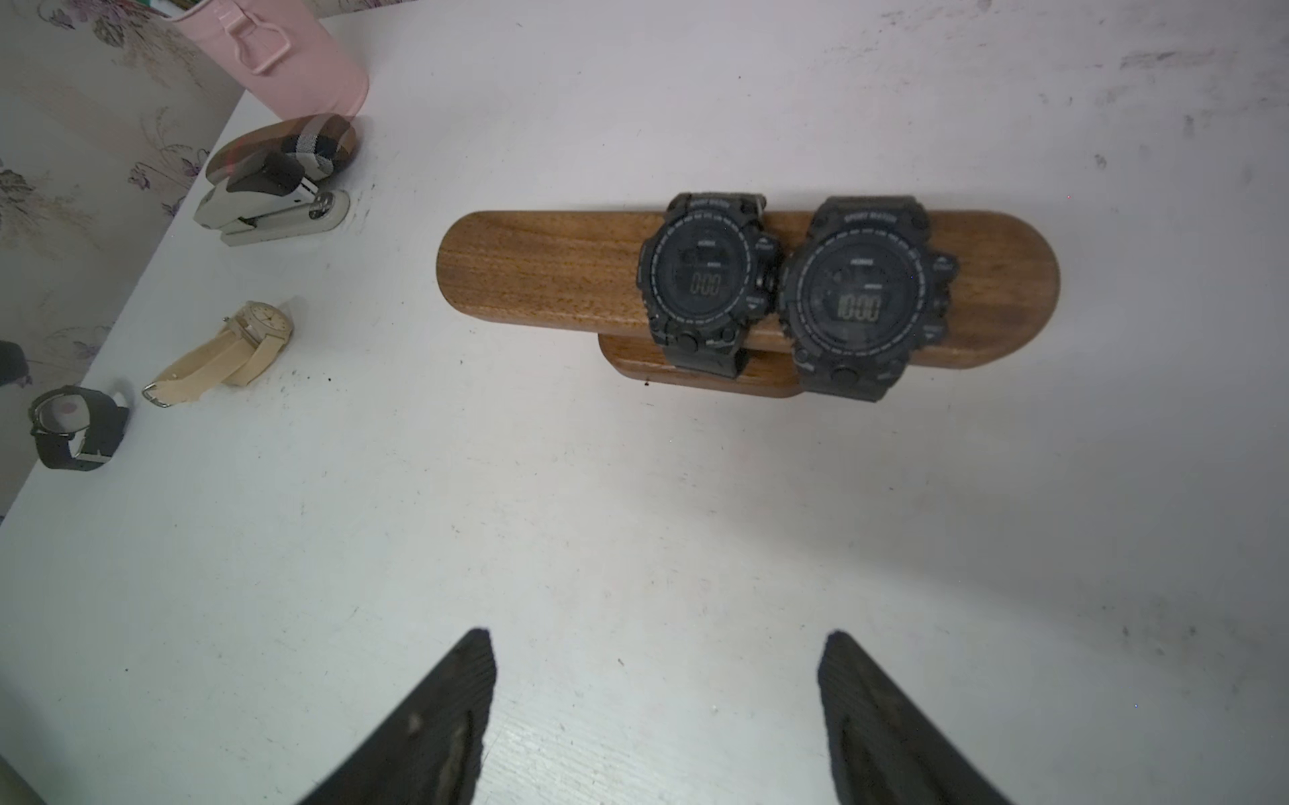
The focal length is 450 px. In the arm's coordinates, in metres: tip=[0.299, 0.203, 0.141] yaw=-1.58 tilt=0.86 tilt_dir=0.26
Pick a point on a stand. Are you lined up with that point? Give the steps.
Stand: pixel (558, 272)
Where the gripper would land if lowered vertically: (733, 615)
Offset right in the picture ~ -0.058 m
Offset up in the picture ~ 0.134 m
Picture right, in the arm's axes = (cos(yaw), sin(yaw)) = (cos(-1.58), sin(-1.58)) = (-0.009, -1.000)
Picture up, in the arm's axes = (-sin(yaw), cos(yaw)) = (1.000, -0.009)
Move = offset right * picture right + offset up * picture up = -0.058 * (-0.009, -1.000) + 0.134 * (1.000, -0.009) = (0.135, 0.057) m
New position = tip + move = (0.299, 0.203) + (0.135, 0.057) = (0.434, 0.260) m
Distance to move = sqrt(0.135**2 + 0.057**2) = 0.147 m
Lined up (within 0.02 m)? 0.147 >= 0.02, so no
